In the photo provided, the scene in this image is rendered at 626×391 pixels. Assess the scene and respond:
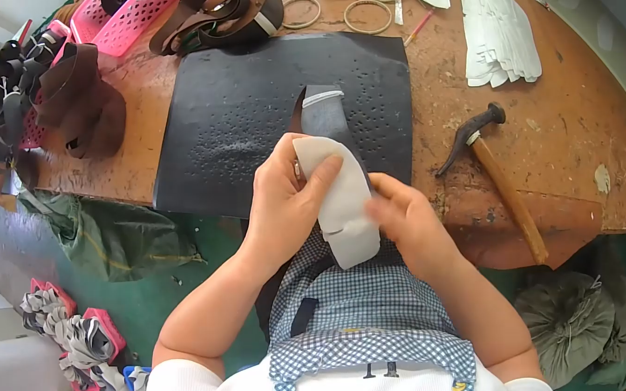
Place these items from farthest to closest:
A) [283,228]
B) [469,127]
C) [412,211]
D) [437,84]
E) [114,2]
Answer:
1. [114,2]
2. [437,84]
3. [469,127]
4. [412,211]
5. [283,228]

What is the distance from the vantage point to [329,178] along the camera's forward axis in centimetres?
26.2

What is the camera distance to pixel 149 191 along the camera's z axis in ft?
1.522

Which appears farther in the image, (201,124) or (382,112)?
(201,124)

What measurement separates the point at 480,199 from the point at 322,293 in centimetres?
27.7

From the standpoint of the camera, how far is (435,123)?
38.9 cm

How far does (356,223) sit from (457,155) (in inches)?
8.24

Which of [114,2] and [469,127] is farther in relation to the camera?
[114,2]

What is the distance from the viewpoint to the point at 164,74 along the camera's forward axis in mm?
501

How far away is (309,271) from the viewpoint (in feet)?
1.574

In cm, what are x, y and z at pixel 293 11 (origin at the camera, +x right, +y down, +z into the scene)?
(-3.1, -34.8, 45.9)

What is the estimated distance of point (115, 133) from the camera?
1.573 ft

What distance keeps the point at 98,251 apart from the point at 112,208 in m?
0.247

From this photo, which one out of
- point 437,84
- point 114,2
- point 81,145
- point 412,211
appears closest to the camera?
point 412,211

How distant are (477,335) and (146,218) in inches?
45.36

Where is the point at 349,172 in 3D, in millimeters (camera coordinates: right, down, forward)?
(35, -22, 271)

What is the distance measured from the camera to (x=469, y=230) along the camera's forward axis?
14.32 inches

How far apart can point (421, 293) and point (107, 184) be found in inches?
24.83

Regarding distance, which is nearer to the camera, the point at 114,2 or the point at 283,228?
the point at 283,228

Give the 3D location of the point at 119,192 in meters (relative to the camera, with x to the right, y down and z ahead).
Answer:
(-0.392, -0.005, 0.486)

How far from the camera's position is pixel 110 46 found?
0.500 metres

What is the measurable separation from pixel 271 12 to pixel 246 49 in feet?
0.265

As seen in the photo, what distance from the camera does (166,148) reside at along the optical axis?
1.476ft
